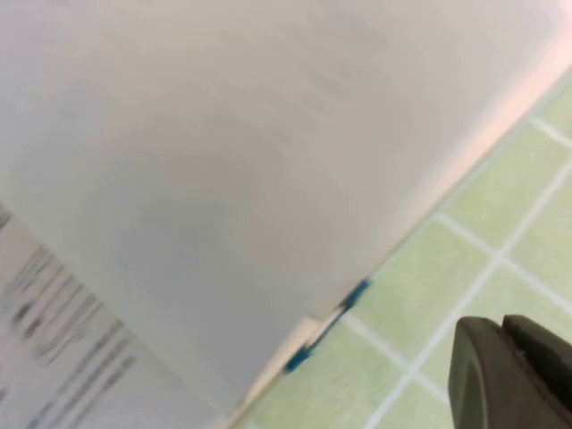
**Question:** Which is farther away in this picture, point (531, 361) or point (450, 275)?
**Answer:** Point (450, 275).

**Question:** Which is farther away in this picture, point (497, 401) or point (162, 374)?
**Answer:** Point (162, 374).

**Question:** Which is farther away in this picture, point (565, 197) or point (458, 392)?
**Answer:** Point (565, 197).

**Question:** What distance is point (17, 250) from the camera at in mm? Roughly is fine.
**Answer:** Around 209 millimetres.

**Question:** What is the true 3D distance from point (450, 275) to point (17, 250) in mm? Roughly is fine.
**Answer:** Around 168 millimetres.

